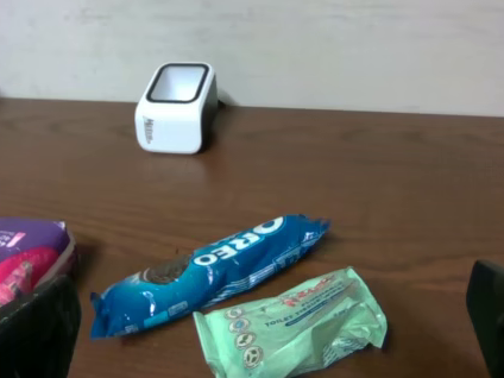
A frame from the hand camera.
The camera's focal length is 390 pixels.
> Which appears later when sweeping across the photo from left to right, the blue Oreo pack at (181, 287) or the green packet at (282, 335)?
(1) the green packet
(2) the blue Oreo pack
1
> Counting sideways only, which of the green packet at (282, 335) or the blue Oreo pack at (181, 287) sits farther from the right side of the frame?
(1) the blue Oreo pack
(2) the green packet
1
